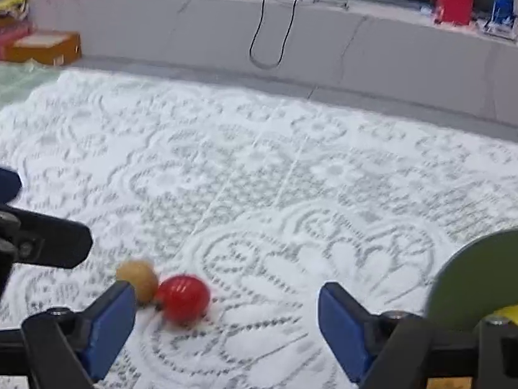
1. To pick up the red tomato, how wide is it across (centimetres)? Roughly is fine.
About 3 centimetres
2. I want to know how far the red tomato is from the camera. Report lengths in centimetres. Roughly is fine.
About 26 centimetres
